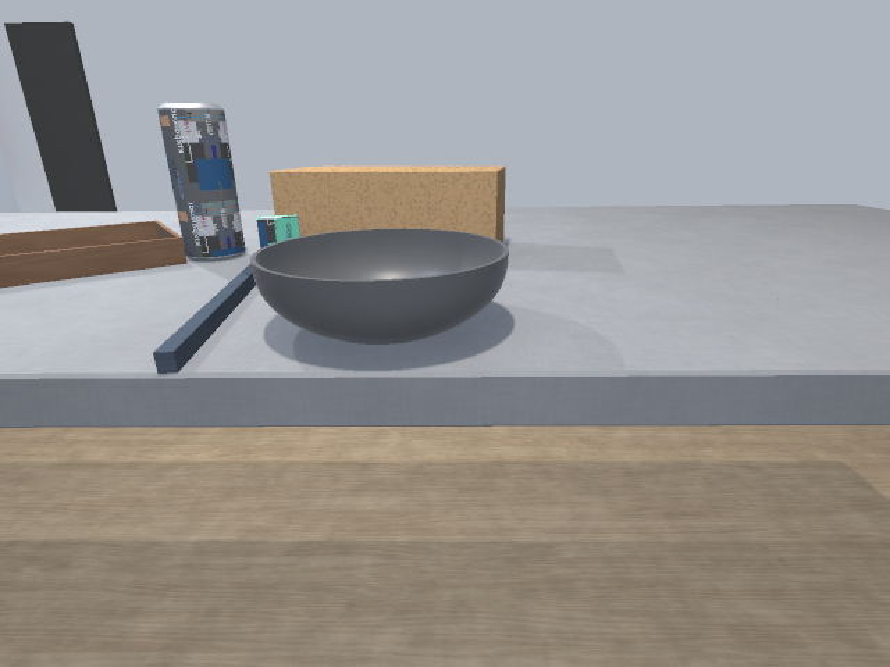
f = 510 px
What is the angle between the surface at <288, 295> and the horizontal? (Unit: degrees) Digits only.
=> 82
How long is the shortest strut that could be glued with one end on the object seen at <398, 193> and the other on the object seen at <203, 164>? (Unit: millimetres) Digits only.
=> 31
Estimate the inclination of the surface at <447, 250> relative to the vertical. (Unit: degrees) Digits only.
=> 14
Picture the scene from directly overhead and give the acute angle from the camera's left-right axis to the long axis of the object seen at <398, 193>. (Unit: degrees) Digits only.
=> 11
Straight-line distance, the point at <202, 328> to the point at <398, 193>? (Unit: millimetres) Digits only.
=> 240
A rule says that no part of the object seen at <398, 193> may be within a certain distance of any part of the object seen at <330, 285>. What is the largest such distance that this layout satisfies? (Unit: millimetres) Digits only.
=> 107
